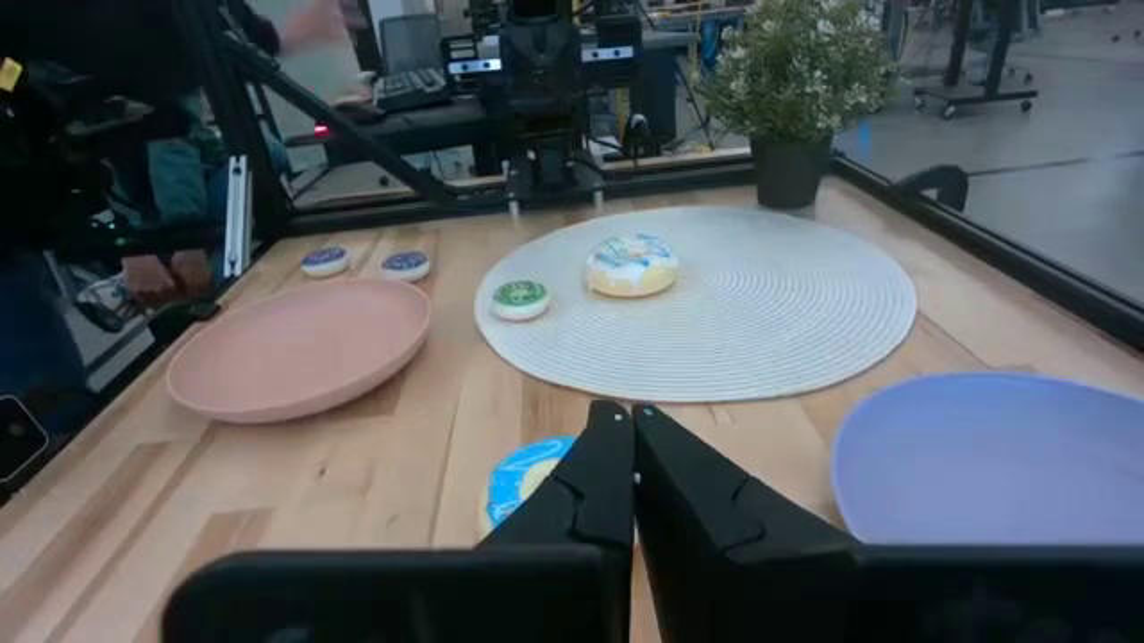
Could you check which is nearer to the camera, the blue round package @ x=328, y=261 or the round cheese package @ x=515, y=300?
The round cheese package
